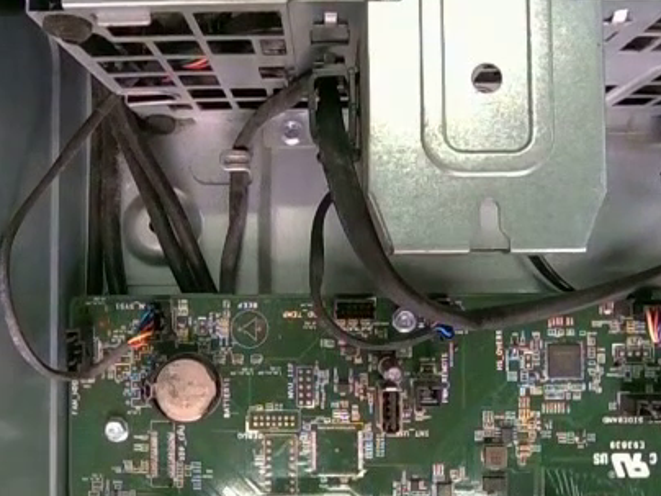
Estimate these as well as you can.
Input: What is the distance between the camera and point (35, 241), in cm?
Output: 19.2 cm
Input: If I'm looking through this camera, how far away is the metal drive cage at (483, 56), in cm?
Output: 13.3 cm
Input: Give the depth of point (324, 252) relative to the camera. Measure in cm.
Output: 22.7 cm
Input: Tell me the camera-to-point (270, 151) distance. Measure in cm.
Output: 22.9 cm
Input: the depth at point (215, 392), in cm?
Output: 20.4 cm
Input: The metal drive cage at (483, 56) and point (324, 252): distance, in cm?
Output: 10.8 cm
